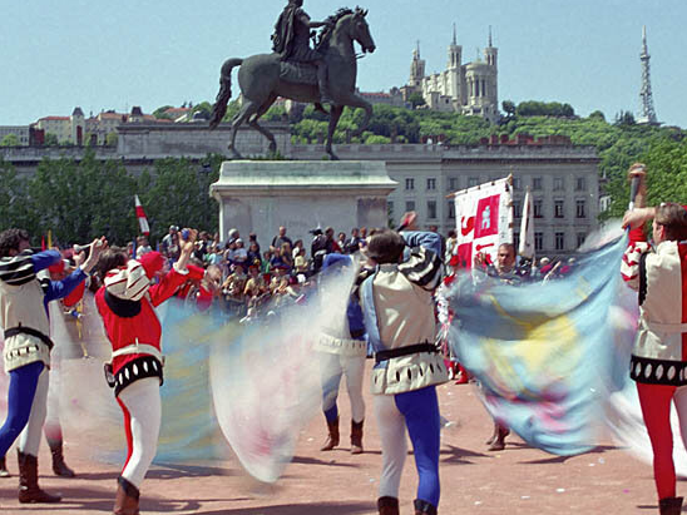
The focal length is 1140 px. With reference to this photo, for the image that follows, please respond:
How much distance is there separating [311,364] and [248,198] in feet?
50.7

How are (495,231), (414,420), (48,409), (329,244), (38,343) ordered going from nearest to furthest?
1. (414,420)
2. (38,343)
3. (48,409)
4. (495,231)
5. (329,244)

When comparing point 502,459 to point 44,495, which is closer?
point 44,495

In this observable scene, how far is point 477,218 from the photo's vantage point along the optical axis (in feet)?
52.7

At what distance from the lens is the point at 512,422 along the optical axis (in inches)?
376

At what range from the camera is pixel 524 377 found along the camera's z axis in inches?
385

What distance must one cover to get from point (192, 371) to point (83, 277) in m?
1.40

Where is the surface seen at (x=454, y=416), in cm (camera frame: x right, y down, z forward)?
(134, 192, 1382)

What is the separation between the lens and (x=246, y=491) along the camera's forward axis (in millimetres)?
9346

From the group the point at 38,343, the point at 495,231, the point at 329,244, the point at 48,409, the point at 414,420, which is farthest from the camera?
the point at 329,244

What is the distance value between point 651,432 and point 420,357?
65.8 inches

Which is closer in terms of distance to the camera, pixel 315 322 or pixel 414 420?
pixel 414 420

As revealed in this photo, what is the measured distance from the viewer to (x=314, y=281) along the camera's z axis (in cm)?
1014

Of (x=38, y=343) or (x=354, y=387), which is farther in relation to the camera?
(x=354, y=387)

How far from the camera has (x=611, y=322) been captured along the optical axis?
9.45 meters

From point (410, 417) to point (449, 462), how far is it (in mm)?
3890

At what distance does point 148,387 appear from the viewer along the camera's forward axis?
25.7 ft

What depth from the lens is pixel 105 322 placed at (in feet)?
26.6

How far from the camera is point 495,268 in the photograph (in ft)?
43.2

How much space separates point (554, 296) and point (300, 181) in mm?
15002

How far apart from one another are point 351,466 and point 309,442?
5.27 feet

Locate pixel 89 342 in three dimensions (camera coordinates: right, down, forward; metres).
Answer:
(-2.54, 0.85, 11.44)

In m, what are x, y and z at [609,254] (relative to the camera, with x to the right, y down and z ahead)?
(2.19, -0.02, 9.40)
